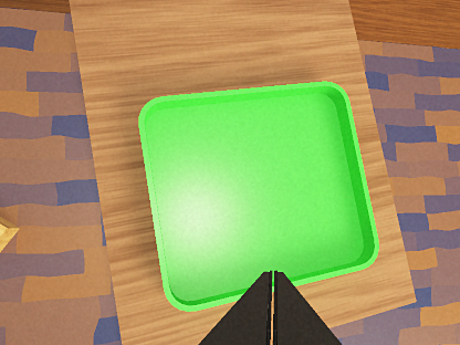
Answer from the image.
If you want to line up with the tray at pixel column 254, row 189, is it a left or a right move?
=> left
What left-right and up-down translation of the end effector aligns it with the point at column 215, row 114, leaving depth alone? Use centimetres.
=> 5.7 to the left, then 4.5 up
